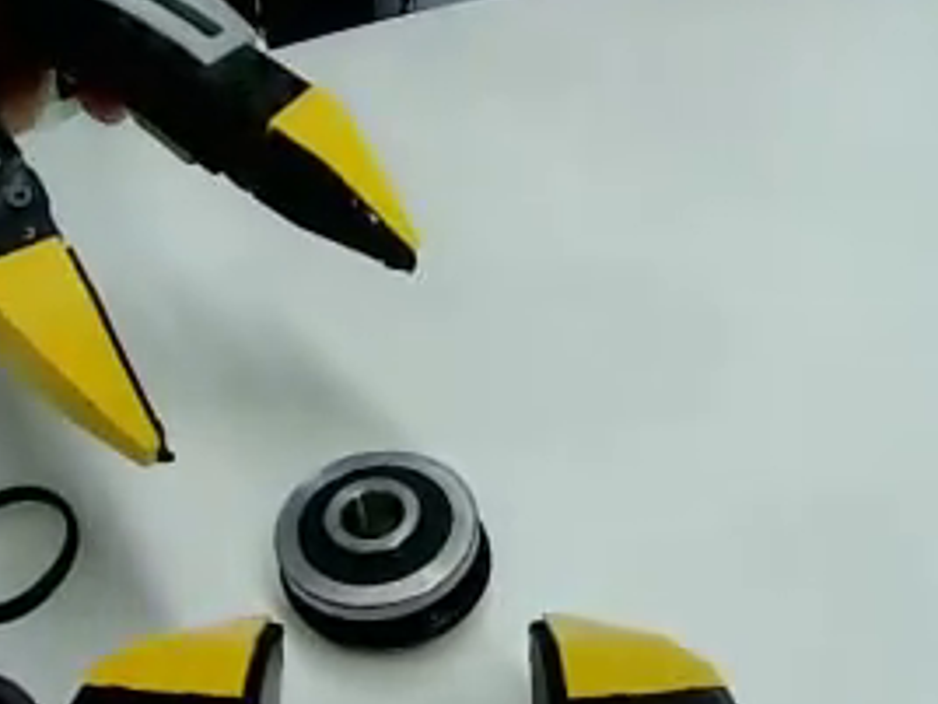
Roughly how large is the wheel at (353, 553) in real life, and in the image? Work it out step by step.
Actual size: about 4.1 cm
Opposite edges: (279, 561), (488, 540)
Apparent size = sqrt((488 - 279)^2 + (561 - 540)^2) = 210 px
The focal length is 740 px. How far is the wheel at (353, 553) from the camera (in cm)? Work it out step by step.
Depth = focal length * actual size / apparent size = 740 * 4.1 / 210 = 14.4 cm
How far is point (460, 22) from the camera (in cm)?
57.1
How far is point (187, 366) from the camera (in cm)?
22.6
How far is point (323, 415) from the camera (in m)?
0.20
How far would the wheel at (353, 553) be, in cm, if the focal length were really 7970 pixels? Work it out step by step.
Depth = focal length * actual size / apparent size = 7970 * 4.1 / 210 = 155.6 cm
